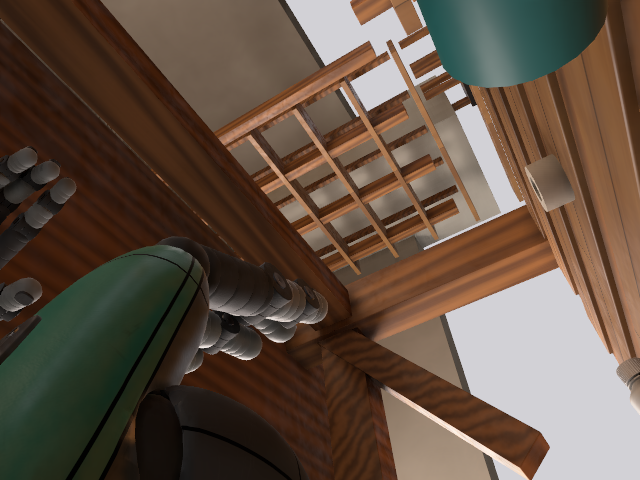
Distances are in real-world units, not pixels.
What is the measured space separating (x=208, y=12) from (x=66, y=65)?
8.982 feet

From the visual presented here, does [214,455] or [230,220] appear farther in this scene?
[230,220]

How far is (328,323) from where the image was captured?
1.266 metres

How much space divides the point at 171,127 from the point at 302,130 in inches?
120.82

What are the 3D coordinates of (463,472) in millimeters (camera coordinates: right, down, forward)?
(765, 1239, 2857)

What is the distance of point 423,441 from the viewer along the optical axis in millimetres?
3076

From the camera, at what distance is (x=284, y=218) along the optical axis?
1.127 m

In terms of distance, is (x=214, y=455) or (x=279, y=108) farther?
(x=279, y=108)

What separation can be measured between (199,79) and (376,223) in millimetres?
1513

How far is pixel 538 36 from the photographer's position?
0.170 metres

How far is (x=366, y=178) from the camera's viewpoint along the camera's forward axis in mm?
3730

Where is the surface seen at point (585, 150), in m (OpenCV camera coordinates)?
(0.214, -0.072, 0.431)

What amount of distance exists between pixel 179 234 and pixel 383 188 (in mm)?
2390

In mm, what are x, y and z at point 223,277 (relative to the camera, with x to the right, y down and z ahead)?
(-27, 11, 150)

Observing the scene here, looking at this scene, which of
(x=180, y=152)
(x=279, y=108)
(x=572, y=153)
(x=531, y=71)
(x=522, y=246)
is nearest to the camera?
(x=531, y=71)

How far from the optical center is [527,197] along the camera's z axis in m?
1.047

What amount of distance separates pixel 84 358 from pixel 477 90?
10.138 ft

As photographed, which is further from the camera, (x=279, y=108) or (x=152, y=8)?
(x=152, y=8)

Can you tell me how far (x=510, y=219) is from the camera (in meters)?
1.191

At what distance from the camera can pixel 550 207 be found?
53.7cm

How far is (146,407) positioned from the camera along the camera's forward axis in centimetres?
9.4

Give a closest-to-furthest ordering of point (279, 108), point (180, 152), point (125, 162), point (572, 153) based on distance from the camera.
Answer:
point (572, 153) → point (180, 152) → point (125, 162) → point (279, 108)

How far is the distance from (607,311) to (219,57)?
3.220m
